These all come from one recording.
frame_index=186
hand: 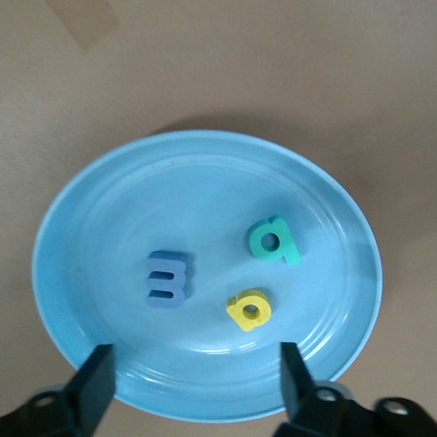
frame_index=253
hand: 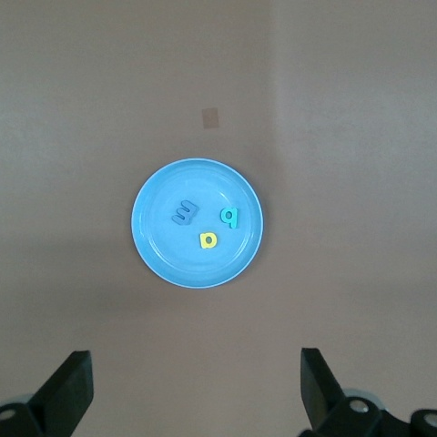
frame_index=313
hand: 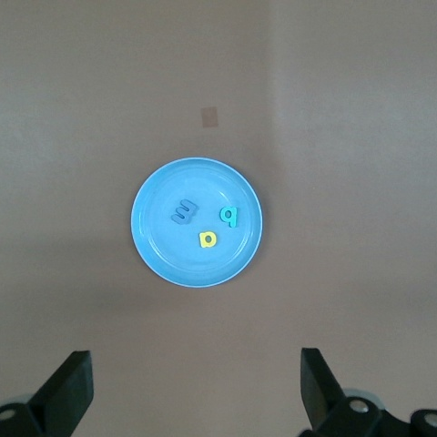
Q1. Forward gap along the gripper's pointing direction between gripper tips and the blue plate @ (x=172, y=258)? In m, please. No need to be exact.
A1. ~0.39 meters

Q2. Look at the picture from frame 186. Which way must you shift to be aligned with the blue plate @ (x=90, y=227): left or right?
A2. left

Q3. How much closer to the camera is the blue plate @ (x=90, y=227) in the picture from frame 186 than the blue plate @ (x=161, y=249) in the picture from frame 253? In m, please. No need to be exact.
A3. 0.35 meters

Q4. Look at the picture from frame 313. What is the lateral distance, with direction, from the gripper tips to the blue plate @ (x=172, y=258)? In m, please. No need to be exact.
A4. left: 0.07 meters

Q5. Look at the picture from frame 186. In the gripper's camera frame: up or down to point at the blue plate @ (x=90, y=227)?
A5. up

